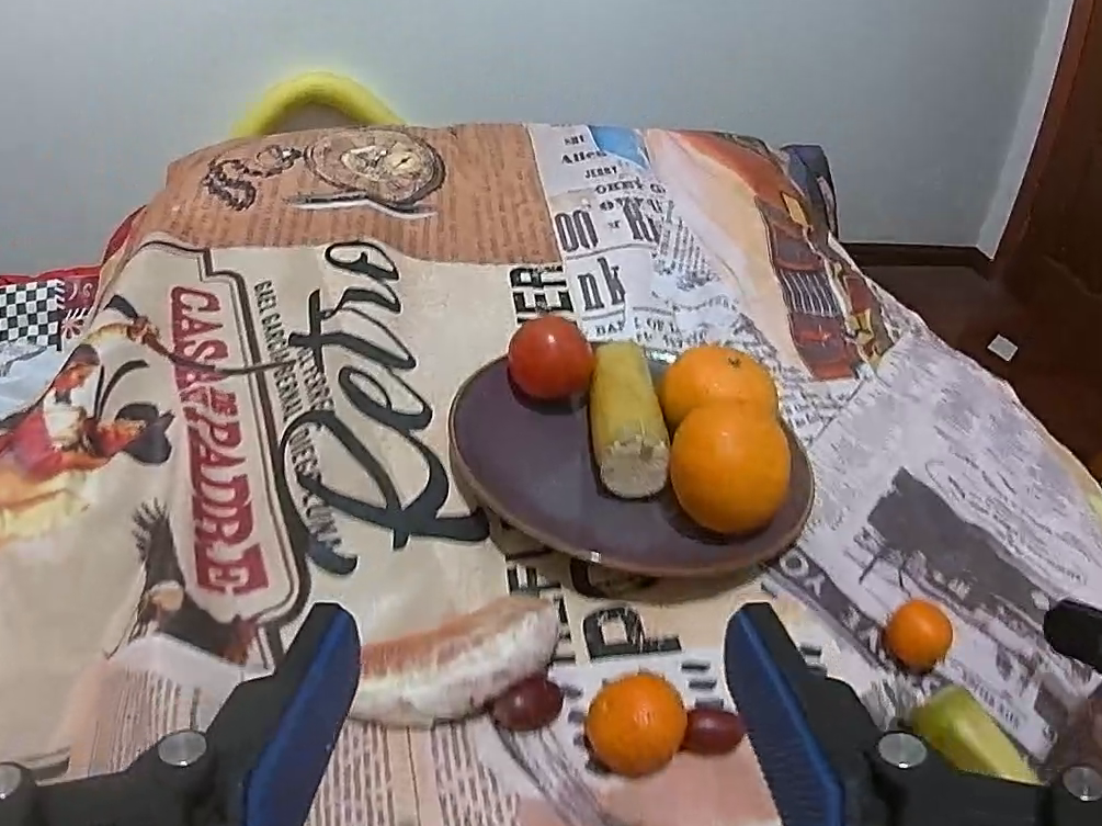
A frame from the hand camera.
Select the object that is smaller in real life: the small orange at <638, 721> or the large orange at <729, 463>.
The small orange.
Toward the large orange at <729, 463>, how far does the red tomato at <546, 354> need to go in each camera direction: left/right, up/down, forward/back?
Right by 8.1cm, down by 5.7cm, back by 7.7cm.
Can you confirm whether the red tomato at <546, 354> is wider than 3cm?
Yes.
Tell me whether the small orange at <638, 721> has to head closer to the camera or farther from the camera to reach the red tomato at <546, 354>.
Farther.
